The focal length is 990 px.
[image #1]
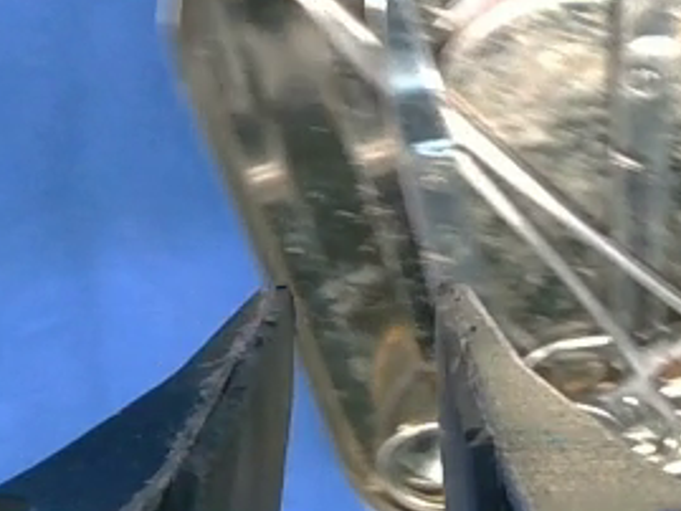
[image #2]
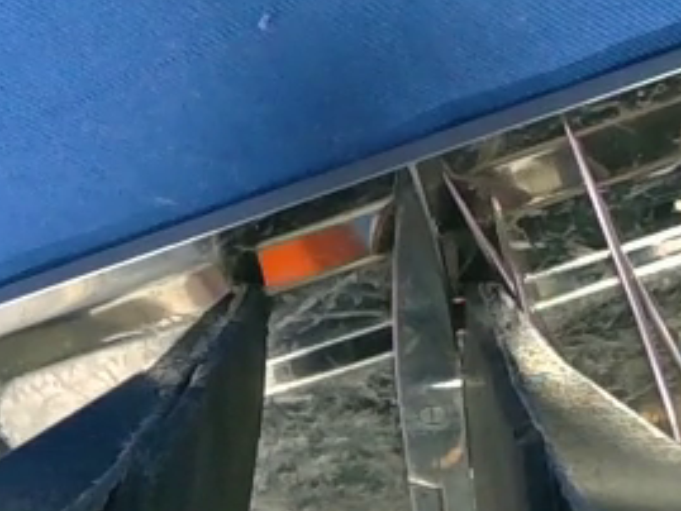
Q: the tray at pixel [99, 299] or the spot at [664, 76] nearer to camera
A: The spot at [664, 76].
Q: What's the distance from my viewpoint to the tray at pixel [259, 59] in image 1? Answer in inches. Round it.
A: Approximately 7 inches.
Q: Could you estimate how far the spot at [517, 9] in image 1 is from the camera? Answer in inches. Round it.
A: Approximately 7 inches.
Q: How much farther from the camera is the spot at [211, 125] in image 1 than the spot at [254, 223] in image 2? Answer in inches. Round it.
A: 2 inches.
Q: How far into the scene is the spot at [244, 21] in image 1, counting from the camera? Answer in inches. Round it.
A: Approximately 7 inches.
